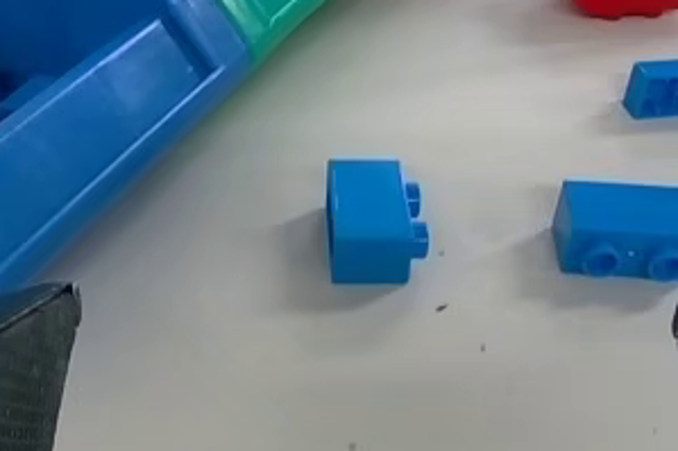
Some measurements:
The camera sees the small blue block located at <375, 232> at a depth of 8.2 inches.
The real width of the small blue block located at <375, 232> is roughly 0.8 inches.
